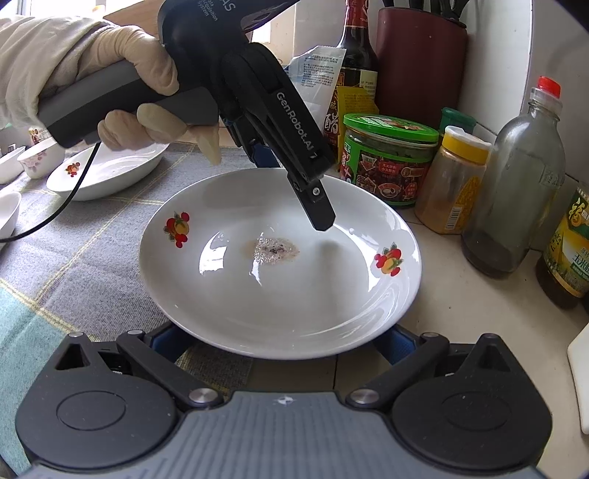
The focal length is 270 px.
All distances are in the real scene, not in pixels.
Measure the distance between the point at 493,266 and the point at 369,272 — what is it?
0.411 feet

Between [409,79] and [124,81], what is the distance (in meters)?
0.32

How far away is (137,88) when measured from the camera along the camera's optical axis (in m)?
0.13

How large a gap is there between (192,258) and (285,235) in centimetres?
7.1

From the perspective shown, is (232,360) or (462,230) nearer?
(232,360)

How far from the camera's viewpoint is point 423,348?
3.07 inches

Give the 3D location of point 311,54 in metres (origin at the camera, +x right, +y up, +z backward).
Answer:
(0.032, 0.255, -0.283)

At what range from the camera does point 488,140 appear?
0.21 metres

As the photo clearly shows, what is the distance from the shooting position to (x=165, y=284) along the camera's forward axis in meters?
0.13

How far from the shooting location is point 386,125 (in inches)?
9.24

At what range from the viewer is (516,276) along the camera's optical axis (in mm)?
196

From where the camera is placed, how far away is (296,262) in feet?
0.59

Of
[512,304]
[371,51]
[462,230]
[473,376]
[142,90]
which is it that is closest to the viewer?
[473,376]

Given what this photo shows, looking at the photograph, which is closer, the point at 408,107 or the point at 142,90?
the point at 142,90

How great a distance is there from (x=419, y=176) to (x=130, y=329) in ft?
0.92

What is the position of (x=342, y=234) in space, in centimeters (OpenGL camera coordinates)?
(4.1, 1.4, -19.9)

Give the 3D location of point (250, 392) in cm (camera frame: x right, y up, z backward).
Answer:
(-0.8, -3.2, -5.8)

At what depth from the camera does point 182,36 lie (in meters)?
0.12

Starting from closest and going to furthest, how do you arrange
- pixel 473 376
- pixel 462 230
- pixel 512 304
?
1. pixel 473 376
2. pixel 512 304
3. pixel 462 230

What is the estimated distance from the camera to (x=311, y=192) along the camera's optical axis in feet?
0.55

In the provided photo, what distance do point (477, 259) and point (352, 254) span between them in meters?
0.12

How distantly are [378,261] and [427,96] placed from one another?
0.865 ft

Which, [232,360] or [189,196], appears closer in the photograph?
[232,360]
